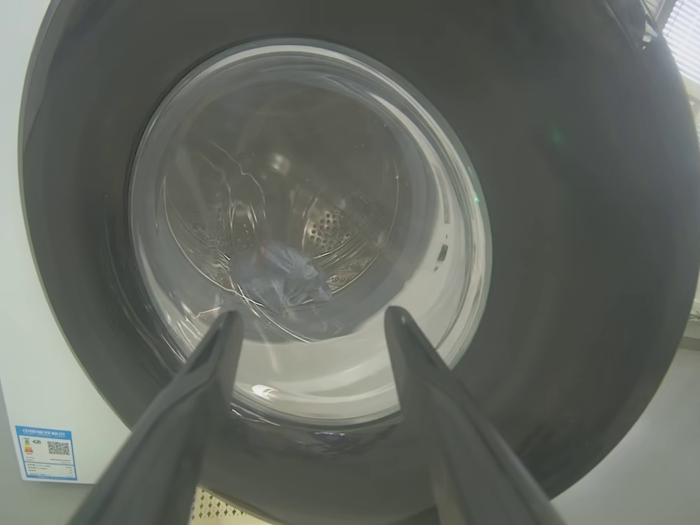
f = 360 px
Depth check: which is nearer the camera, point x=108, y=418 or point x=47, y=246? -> Point x=47, y=246
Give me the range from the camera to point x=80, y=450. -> 0.431 m
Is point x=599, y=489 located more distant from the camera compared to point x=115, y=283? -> Yep
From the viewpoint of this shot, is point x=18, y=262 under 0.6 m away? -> Yep
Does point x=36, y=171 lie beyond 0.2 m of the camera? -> Yep
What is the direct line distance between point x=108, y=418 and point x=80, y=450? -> 0.079 m
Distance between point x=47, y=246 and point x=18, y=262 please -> 0.064 m
